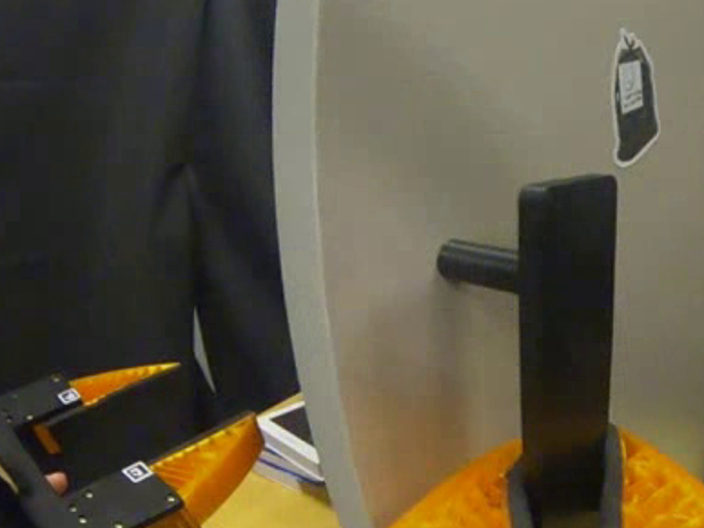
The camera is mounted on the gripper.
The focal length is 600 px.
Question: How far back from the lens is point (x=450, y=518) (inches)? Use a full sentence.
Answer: The distance from the camera to point (x=450, y=518) is 4.4 in.

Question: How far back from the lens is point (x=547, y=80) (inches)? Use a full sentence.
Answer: The distance from the camera to point (x=547, y=80) is 5.6 in.

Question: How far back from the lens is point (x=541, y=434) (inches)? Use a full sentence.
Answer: The distance from the camera to point (x=541, y=434) is 4.5 in.

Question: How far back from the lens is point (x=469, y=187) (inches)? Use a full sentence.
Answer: The distance from the camera to point (x=469, y=187) is 5.3 in.

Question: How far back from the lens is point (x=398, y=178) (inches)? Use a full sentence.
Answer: The distance from the camera to point (x=398, y=178) is 4.7 in.

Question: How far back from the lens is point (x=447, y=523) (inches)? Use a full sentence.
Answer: The distance from the camera to point (x=447, y=523) is 4.3 in.

